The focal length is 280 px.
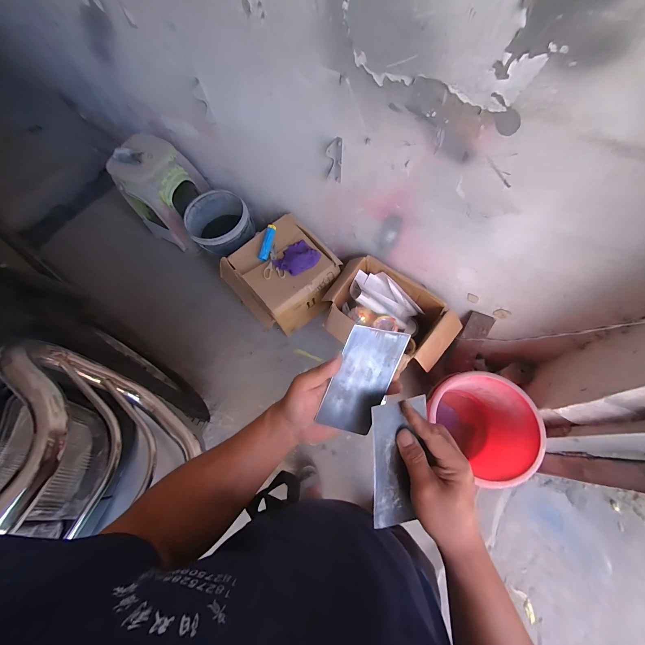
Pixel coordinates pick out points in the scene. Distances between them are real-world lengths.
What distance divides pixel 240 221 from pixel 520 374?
1400mm

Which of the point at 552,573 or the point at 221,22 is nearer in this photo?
the point at 221,22

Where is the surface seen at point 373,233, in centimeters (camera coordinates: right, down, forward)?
(20.9, -36.3, 113.6)

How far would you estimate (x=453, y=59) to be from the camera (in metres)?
0.583

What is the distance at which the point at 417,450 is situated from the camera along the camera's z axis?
30.2 centimetres

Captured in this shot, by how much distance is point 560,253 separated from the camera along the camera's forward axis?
2.432 feet

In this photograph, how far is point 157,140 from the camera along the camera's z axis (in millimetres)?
1287

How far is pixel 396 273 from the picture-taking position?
1200 mm

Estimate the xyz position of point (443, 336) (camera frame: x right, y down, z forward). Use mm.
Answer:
(468, 54, 1080)

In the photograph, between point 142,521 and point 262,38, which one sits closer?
point 142,521

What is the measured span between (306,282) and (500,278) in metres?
0.735

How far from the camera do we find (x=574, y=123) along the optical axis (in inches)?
21.38

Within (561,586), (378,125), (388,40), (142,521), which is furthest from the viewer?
(561,586)

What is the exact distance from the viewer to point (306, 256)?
1259mm

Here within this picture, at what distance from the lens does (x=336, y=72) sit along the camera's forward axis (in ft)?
2.448

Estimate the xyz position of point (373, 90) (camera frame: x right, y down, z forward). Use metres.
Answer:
(0.133, -0.601, 0.725)

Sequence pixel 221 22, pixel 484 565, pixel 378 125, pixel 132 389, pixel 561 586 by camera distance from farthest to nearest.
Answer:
pixel 561 586, pixel 221 22, pixel 378 125, pixel 132 389, pixel 484 565

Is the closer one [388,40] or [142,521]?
[142,521]

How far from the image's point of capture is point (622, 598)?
1137mm

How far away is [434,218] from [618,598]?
169.7cm

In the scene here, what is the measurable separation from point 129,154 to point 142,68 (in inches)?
15.00

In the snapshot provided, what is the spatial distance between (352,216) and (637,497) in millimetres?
1860

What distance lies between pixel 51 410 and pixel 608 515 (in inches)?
79.69
